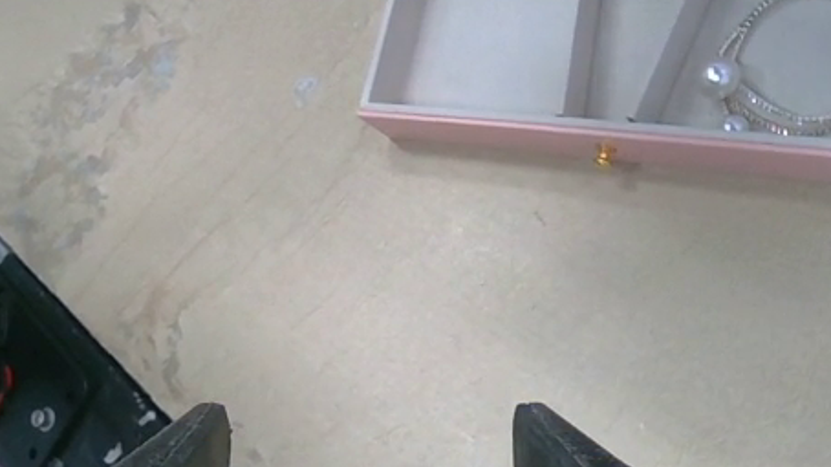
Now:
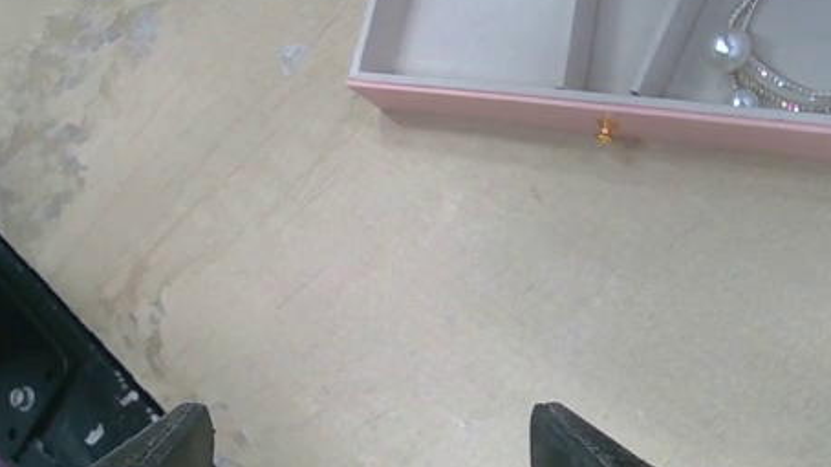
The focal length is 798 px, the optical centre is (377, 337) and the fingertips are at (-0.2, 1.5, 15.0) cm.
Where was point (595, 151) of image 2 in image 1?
[595, 175]
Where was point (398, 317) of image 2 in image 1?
[407, 336]
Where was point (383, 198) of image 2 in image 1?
[393, 222]
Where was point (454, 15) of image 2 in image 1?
[459, 48]
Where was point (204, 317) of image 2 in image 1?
[219, 339]
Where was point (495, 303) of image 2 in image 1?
[500, 321]
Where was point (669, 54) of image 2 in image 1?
[663, 82]
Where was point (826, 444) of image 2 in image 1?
[821, 451]
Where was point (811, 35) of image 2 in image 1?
[798, 64]
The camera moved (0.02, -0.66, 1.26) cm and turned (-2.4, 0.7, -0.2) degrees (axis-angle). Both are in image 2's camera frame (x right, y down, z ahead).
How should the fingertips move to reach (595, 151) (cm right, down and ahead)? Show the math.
In image 1: (595, 175)
Lens distortion: small, but the parallax is too slight for a reliable depth
Depth ≈ 31.1 cm
Right of the camera = (x − centre x) × depth ÷ focal length = (595 − 377) × 31.1 ÷ 798 = 8.5 cm
Down from the camera = (y − centre y) × depth ÷ focal length = (151 − 337) × 31.1 ÷ 798 = -7.2 cm
From the fingertips = (right, down, depth) − fingertips = (8.5, -7.2, 31.1) − (-0.2, 1.5, 15.0) = (8.7, -8.7, 16.1) cm
Would closing now pinch that exact spot? no
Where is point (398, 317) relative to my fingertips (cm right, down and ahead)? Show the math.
In image 1: (407, 336)
Lens distortion: small
Without the rotation = (407, 336) rotated by (2.4, -0.7, 0.2) degrees = (397, 303)
Parallax in y = 303 − 317 = -14 px
Pixels from centre = 303 − 337 = -34 px
Depth = (focal length × move down − pixels from centre × move ahead) ÷ parallax = (798 × (-0.66) − (-34) × 1.26) ÷ (-14) = (-526.68 − (-42.84)) ÷ (-14) = -483.84 ÷ (-14) = 34.6 cm
Right of the camera = (x − centre x) × depth ÷ focal length = (398 − 377) × 34.6 ÷ 798 = 0.9 cm
Down from the camera = (y − centre y) × depth ÷ focal length = (317 − 337) × 34.6 ÷ 798 = -0.9 cm
From the fingertips = (right, down, depth) − fingertips = (0.9, -0.9, 34.6) − (-0.2, 1.5, 15.0) = (1.1, -2.4, 19.6) cm
Would closing now pinch that exact spot? no
